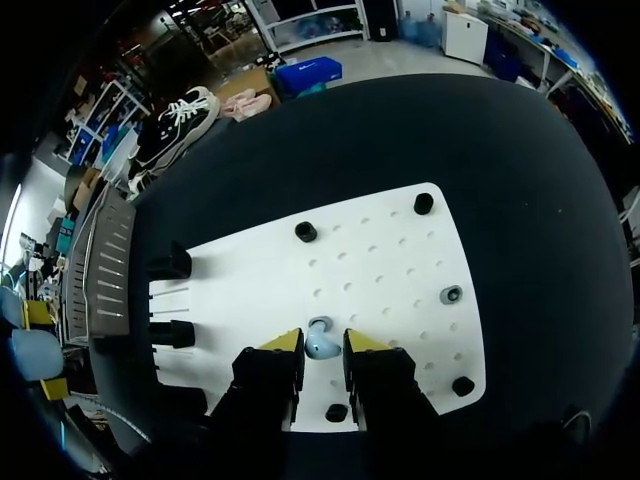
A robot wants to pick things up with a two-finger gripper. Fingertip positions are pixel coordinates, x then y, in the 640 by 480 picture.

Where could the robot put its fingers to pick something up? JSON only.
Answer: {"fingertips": [[188, 355], [196, 312]]}

